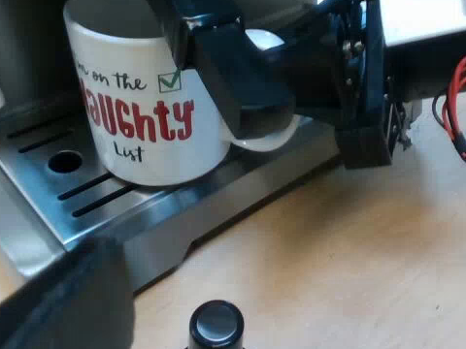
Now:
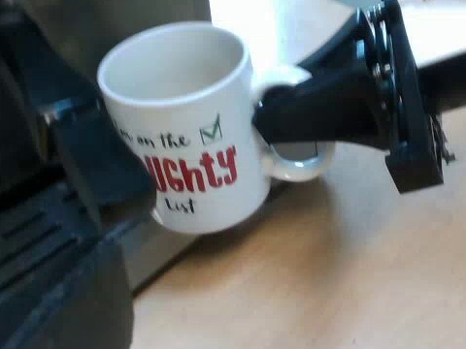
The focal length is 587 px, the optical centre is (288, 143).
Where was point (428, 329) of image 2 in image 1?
out of view
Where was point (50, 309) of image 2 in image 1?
on the gripper
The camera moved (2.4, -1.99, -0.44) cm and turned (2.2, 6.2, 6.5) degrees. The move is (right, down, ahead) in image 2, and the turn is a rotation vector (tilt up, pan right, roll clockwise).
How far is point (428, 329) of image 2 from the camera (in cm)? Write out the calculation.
In image 1: out of view, so can't triangulate
Depth by eye ~ 38.5 cm
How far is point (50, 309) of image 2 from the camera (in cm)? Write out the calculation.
In image 1: it moves with the camera, so can't triangulate
Depth by eye ~ 8.7 cm
